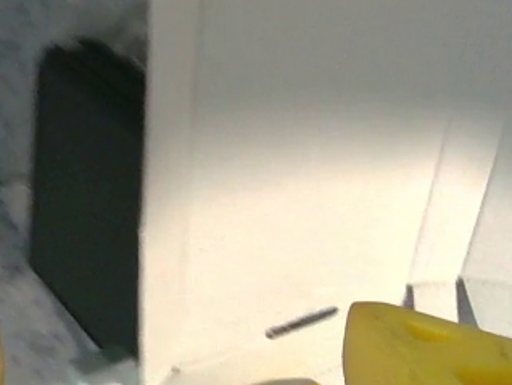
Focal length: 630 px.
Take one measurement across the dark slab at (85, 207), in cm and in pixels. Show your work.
Actual span ≈ 31.2 cm
Edge pixels: (83, 328), (89, 38)
Span in pixels = √((89 − 83)² + (328 − 38)²) = 290 px
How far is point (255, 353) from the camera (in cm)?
27.2
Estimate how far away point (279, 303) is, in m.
0.272
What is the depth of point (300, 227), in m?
0.263
